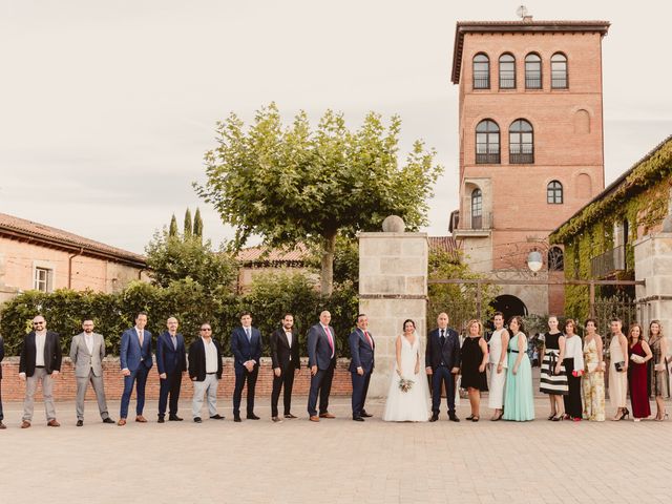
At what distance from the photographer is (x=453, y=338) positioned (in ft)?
45.2

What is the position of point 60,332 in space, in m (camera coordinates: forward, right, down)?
(19.27, -6.42, 1.87)

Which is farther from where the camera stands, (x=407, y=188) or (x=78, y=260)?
(x=78, y=260)

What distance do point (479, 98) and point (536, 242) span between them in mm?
8587

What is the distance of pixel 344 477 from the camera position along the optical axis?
8438mm

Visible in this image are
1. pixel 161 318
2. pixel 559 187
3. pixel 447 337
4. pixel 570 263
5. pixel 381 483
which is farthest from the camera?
pixel 559 187

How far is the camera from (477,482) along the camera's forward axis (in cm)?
820

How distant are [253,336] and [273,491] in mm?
6527

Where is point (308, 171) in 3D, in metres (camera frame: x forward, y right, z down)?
(20.94, -0.70, -2.03)

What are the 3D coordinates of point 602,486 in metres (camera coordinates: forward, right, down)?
(8.01, 2.58, 2.27)

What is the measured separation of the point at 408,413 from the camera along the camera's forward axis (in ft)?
44.1

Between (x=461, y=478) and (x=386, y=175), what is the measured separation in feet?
43.2

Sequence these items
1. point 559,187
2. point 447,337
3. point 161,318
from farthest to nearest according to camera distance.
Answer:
point 559,187, point 161,318, point 447,337

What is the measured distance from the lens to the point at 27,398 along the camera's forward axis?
13031 millimetres

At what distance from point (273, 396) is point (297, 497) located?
6228 millimetres

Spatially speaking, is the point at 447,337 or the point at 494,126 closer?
the point at 447,337

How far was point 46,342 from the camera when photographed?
13.3 meters

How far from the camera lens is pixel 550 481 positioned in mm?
8266

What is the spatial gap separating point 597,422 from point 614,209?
664 inches

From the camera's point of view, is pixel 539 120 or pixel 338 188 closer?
pixel 338 188

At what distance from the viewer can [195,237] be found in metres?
43.2

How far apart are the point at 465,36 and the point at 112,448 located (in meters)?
39.8

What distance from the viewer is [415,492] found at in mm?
7664
